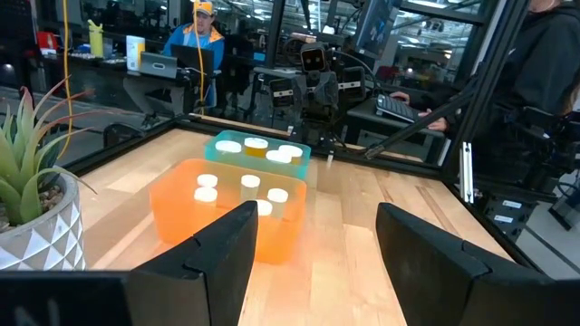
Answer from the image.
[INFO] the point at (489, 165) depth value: 82.2 centimetres
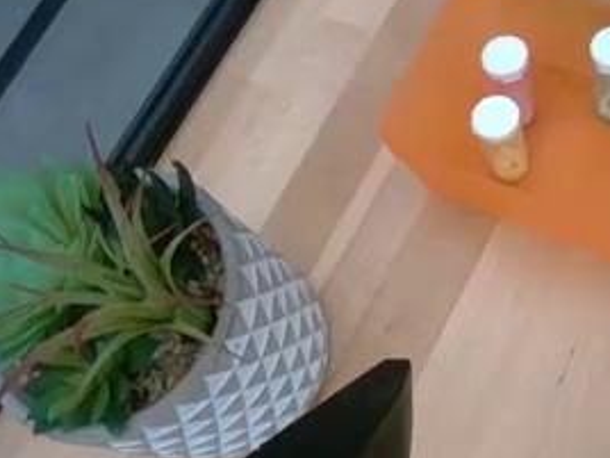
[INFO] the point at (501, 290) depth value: 42.1 centimetres
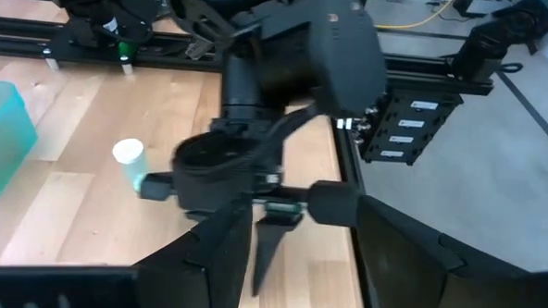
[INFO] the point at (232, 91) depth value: 23.5 centimetres
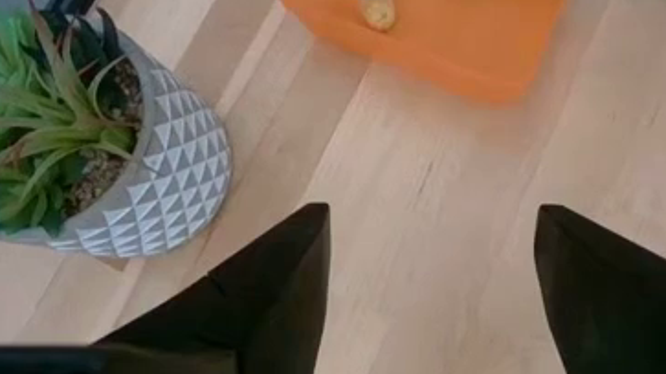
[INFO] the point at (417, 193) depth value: 41.2 centimetres
